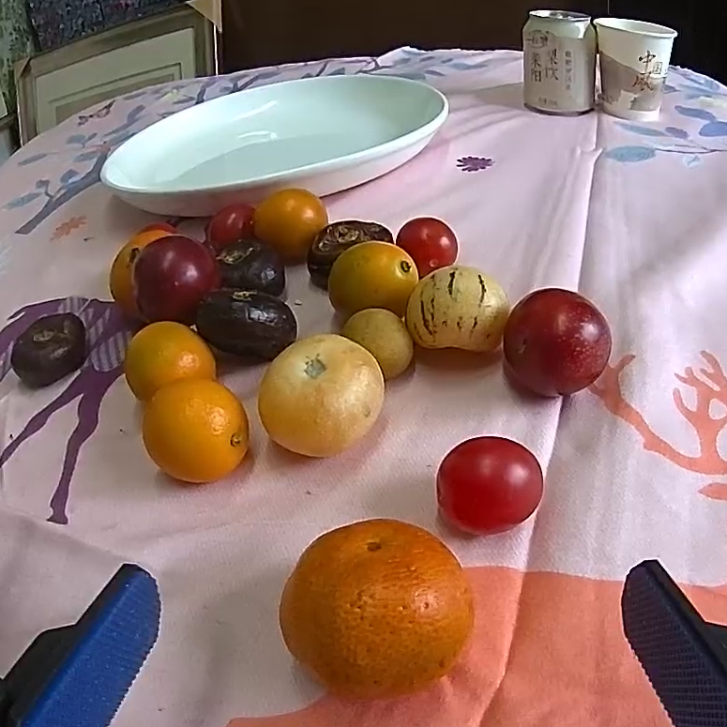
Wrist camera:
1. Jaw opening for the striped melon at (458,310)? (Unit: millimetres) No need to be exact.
39 mm.
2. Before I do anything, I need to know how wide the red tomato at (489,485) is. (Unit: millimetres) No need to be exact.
32 mm.
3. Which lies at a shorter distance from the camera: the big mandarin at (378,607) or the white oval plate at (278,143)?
The big mandarin.
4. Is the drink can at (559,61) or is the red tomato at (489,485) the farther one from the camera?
The drink can.
